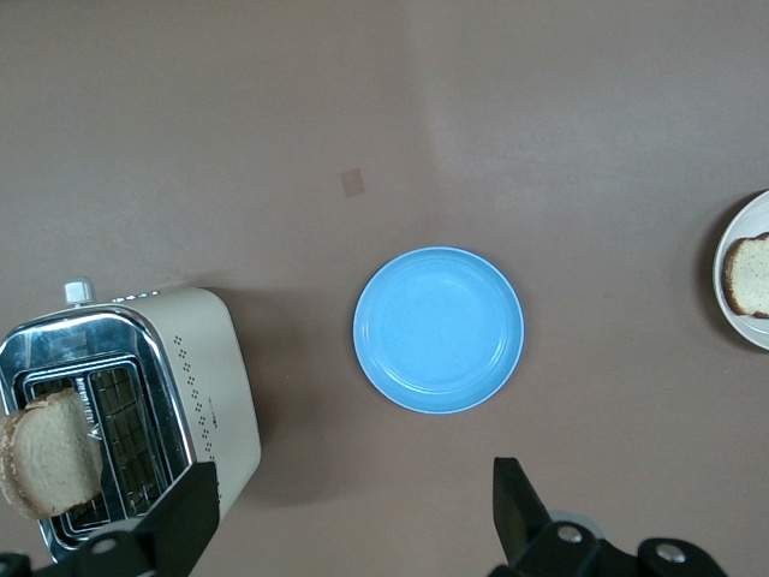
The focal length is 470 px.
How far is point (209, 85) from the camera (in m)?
0.545
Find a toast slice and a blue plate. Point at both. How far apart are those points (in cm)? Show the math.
Toast slice: pixel (49, 456), depth ≈ 38.6 cm
Blue plate: pixel (439, 315), depth ≈ 55.7 cm
Difference across the image ≈ 36.1 cm
Depth difference = 55.7 − 38.6 = 17.1 cm
Total distance = √(difference across the image² + depth difference²) = √(36.1² + 17.1²) = 39.9 cm
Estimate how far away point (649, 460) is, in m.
0.575
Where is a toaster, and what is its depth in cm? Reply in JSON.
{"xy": [153, 366], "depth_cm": 39.5}
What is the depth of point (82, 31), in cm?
54.3
